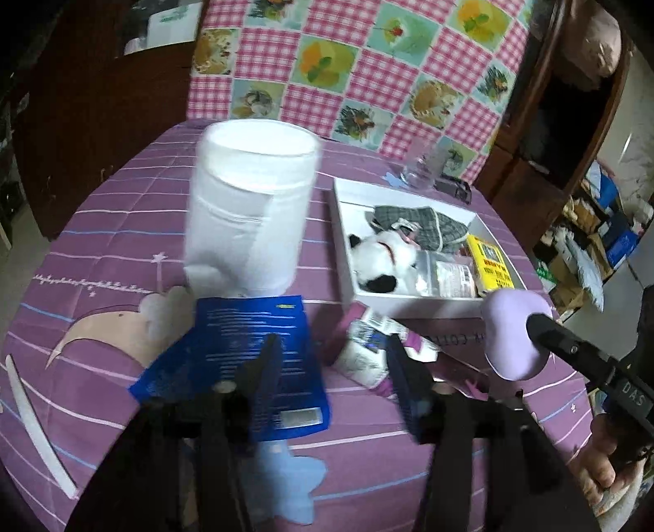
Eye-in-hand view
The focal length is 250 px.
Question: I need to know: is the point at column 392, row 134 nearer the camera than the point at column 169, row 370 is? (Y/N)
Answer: N

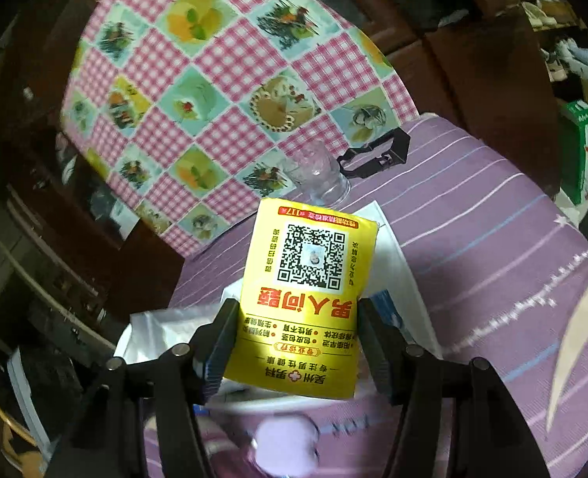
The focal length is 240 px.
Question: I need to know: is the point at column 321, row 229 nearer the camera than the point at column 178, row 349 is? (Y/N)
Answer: N

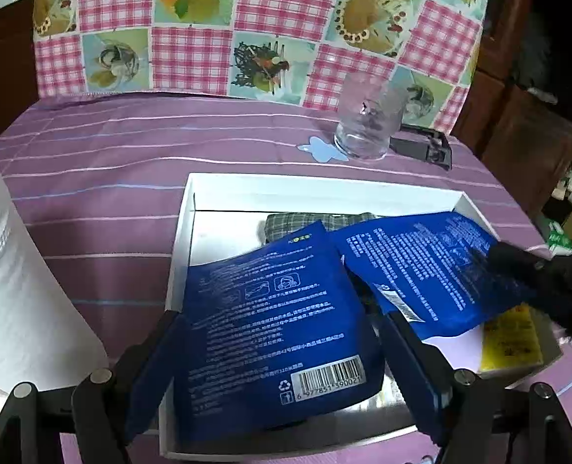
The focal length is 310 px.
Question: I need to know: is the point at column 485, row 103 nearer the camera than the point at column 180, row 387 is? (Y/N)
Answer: N

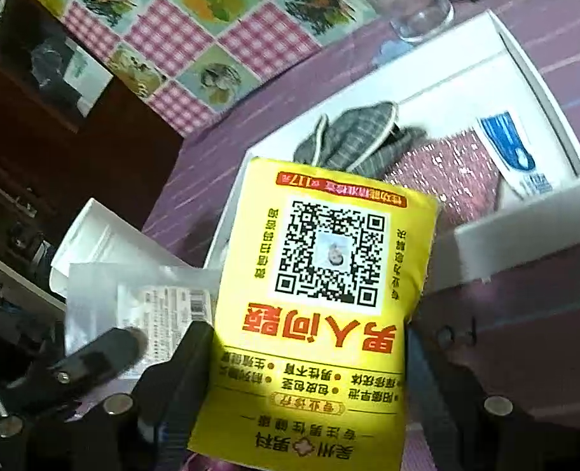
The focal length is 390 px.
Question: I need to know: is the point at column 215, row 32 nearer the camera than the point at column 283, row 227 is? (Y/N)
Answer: N

